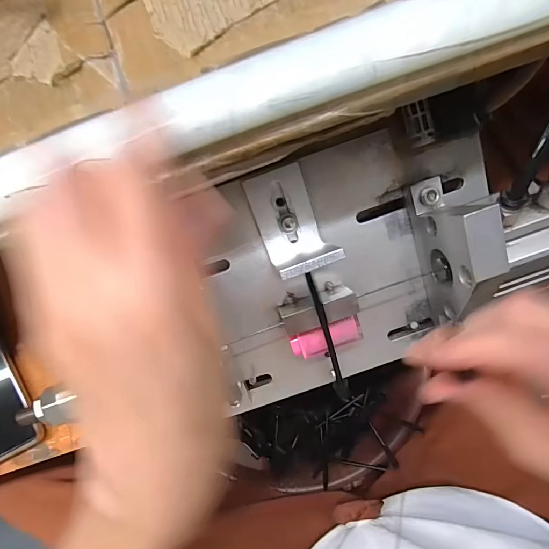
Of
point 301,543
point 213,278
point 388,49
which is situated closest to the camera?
point 388,49

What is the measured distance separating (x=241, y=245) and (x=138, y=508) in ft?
0.556

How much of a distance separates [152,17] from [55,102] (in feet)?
0.193

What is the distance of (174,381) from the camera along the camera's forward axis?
0.115m

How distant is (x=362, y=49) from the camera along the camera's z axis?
16.4cm

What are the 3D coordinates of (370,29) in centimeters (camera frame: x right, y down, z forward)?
(3.9, -9.5, 16.5)

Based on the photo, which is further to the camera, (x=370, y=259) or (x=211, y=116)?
(x=370, y=259)

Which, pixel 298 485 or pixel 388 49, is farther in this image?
pixel 298 485

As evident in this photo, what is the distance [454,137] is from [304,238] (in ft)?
0.390

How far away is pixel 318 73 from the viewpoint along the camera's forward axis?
16.4 cm

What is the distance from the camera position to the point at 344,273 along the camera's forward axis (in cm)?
26.9

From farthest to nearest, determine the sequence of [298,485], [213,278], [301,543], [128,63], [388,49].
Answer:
1. [298,485]
2. [301,543]
3. [213,278]
4. [128,63]
5. [388,49]

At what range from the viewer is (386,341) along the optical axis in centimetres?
27.8

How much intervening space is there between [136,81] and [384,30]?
4.28 inches

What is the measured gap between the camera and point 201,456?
0.129 meters

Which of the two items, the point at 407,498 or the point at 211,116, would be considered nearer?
the point at 211,116

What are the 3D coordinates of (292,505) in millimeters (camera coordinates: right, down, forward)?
(20, 252, 383)

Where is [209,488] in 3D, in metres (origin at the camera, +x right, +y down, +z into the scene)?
(-0.025, 0.084, 0.139)

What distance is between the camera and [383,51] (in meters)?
0.165

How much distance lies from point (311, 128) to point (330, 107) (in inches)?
0.45

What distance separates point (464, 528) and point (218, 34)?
0.427 meters

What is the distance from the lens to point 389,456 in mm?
432

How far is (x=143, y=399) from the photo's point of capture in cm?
11.3
